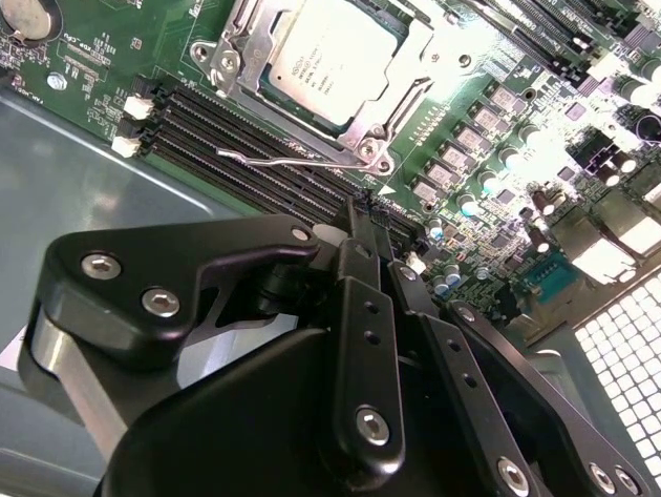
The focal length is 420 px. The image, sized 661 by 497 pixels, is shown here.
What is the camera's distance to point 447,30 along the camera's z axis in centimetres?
16.1

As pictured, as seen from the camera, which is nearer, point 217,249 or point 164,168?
point 217,249

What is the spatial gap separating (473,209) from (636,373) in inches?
3.70

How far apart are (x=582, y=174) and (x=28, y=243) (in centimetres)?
23.9

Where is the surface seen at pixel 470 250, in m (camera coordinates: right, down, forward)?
(0.075, 0.001, 0.222)

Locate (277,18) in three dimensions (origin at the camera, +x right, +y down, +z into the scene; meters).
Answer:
(-0.020, -0.089, 0.158)

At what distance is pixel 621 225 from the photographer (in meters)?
0.182

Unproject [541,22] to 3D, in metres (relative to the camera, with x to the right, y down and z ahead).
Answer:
(0.081, -0.086, 0.156)

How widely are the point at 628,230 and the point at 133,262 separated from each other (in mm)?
194

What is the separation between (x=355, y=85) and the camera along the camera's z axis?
170 mm

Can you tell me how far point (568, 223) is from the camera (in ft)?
0.661

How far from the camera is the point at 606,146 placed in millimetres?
173

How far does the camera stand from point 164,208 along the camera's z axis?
19.4 centimetres

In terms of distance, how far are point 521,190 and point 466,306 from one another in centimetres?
10.3

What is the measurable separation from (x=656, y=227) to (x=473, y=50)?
0.108m

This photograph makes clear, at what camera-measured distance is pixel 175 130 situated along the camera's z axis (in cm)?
19.1

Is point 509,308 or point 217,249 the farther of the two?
point 509,308

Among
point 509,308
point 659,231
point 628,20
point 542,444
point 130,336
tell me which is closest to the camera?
point 130,336

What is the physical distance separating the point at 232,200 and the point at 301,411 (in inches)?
6.25

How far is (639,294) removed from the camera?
180 mm

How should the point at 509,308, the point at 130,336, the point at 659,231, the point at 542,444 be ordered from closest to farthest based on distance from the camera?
the point at 130,336, the point at 542,444, the point at 659,231, the point at 509,308

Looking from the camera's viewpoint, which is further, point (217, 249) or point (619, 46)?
point (619, 46)

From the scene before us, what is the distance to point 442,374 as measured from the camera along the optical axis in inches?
3.29
